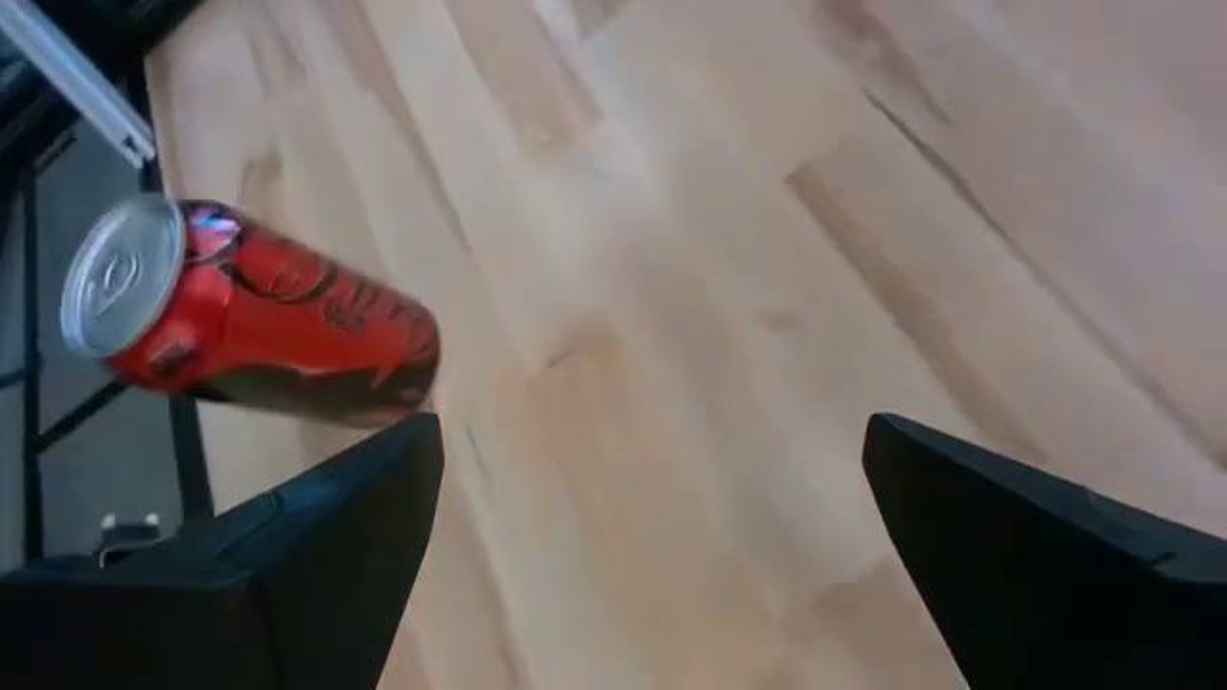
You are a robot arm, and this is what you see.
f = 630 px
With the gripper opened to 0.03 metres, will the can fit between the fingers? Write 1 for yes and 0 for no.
0

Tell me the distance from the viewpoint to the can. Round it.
around 0.19 metres

